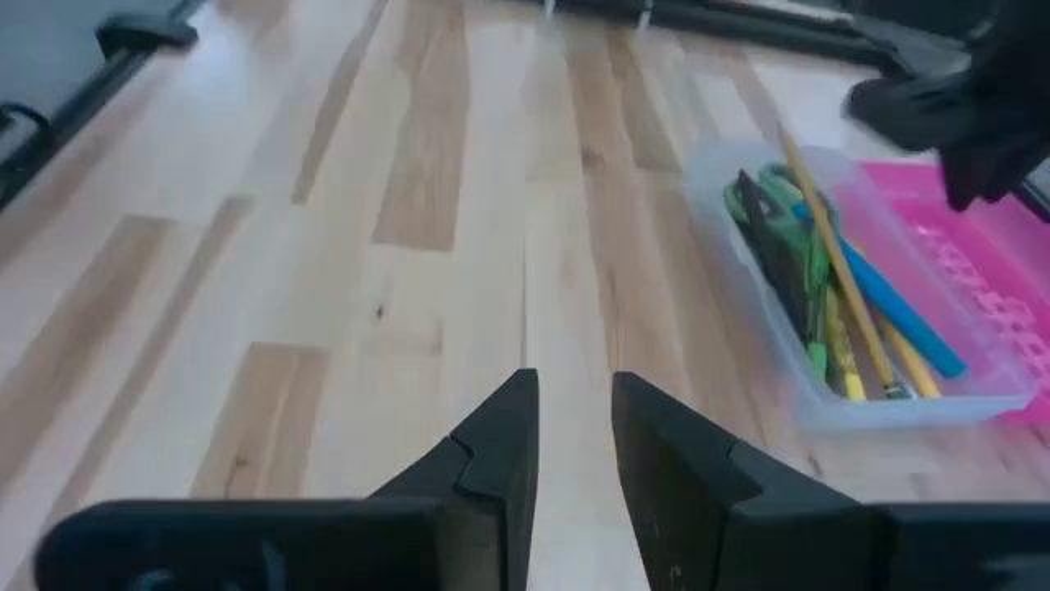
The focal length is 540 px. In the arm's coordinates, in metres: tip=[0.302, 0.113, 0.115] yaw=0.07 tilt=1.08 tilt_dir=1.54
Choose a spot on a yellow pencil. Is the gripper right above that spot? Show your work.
Yellow pencil: pixel (837, 265)
Spot straight below the gripper: (488, 567)
Offset right in the picture: about 0.203 m
Offset up in the picture: about 0.173 m
Picture right, in the arm's axes = (cos(yaw), sin(yaw)) = (cos(0.07), sin(0.07)) = (0.998, 0.070)
Picture up, in the arm's axes = (-sin(yaw), cos(yaw)) = (-0.070, 0.998)
Move = offset right * picture right + offset up * picture up = 0.203 * (0.998, 0.070) + 0.173 * (-0.070, 0.998) = (0.190, 0.187) m
Goal = tip + move = (0.302, 0.113) + (0.190, 0.187) = (0.492, 0.300) m
Length of the move = sqrt(0.190^2 + 0.187^2) = 0.267 m
Lined up (within 0.02 m)? 0.267 >= 0.02, so no
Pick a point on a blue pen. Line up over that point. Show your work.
Blue pen: pixel (873, 284)
Spot straight below the gripper: (488, 567)
Offset right in the picture: about 0.224 m
Offset up in the picture: about 0.162 m
Picture right, in the arm's axes = (cos(yaw), sin(yaw)) = (cos(0.07), sin(0.07)) = (0.998, 0.070)
Picture up, in the arm's axes = (-sin(yaw), cos(yaw)) = (-0.070, 0.998)
Move = offset right * picture right + offset up * picture up = 0.224 * (0.998, 0.070) + 0.162 * (-0.070, 0.998) = (0.212, 0.177) m
Goal = tip + move = (0.302, 0.113) + (0.212, 0.177) = (0.514, 0.290) m
Length of the move = sqrt(0.212^2 + 0.177^2) = 0.276 m
Lined up before the move (within 0.02 m)? 0.276 >= 0.02, so no
